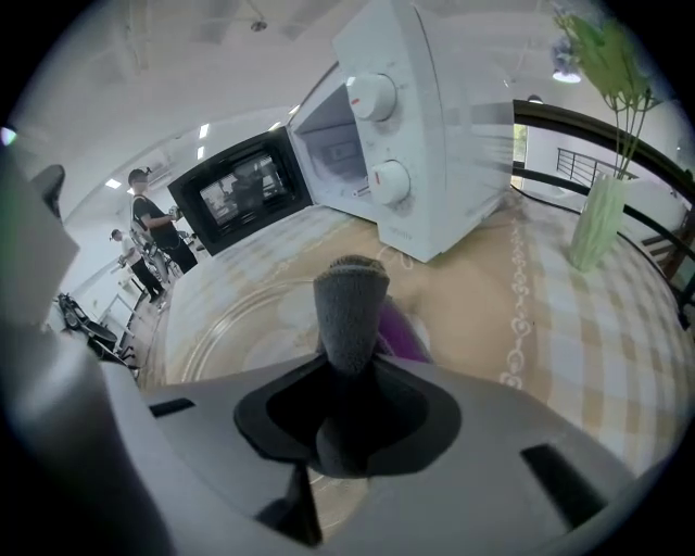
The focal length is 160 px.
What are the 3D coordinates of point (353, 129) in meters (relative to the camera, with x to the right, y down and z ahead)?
(0.013, -0.444, 0.414)

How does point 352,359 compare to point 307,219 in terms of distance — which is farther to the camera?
point 307,219

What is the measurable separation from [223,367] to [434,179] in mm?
282

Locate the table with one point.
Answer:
(554, 293)

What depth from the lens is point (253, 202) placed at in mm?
404

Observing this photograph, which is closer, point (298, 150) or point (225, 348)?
point (225, 348)

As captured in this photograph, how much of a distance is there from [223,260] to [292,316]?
13.96 inches

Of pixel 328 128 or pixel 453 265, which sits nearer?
pixel 453 265

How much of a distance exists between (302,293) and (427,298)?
145mm

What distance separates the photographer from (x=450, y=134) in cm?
10.1

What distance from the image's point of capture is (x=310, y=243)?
0.306 meters

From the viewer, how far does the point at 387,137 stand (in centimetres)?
11.9

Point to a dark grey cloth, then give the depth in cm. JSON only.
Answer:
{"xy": [351, 300], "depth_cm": 7.2}

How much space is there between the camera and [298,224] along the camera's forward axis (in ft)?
1.345

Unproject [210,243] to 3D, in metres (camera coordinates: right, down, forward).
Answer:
(-0.398, -0.082, 0.381)

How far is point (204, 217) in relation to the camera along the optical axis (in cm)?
34.9

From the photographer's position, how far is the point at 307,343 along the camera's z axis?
0.145 metres

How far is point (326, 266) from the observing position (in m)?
0.233

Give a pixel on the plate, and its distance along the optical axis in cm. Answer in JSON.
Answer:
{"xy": [235, 332], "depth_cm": 17.6}

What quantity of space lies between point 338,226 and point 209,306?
0.292 metres
